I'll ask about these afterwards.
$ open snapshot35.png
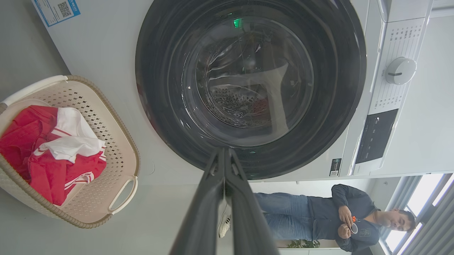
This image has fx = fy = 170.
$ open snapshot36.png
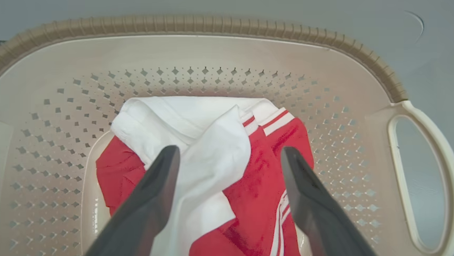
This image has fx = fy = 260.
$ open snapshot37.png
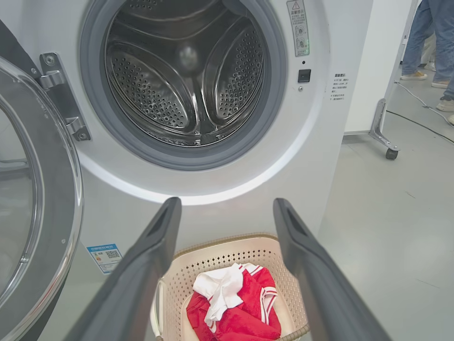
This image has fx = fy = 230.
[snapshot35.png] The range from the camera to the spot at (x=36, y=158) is 26.6 centimeters.
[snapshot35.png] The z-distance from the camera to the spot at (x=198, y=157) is 39.6 centimeters.
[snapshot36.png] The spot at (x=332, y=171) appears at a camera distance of 21.4 centimeters.
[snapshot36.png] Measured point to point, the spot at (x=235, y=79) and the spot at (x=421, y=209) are 29.0 centimeters apart.
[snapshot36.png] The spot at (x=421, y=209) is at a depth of 30.6 centimeters.
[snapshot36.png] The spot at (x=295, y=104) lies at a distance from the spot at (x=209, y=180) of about 10.8 centimeters.
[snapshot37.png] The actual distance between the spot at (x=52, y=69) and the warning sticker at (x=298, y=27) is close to 35.5 centimeters.
